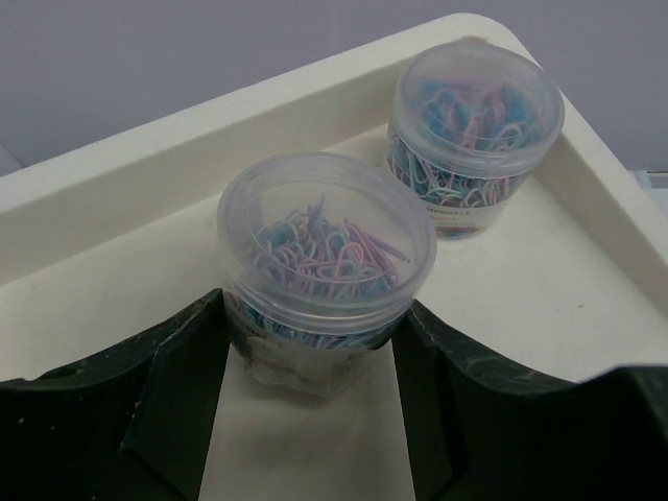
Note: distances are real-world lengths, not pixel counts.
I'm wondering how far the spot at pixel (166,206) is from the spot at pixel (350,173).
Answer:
0.091 meters
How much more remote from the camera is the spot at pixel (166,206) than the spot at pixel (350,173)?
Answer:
0.050 meters
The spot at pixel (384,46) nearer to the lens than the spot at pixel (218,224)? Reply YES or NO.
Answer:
NO
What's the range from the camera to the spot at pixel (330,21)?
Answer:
0.354 meters
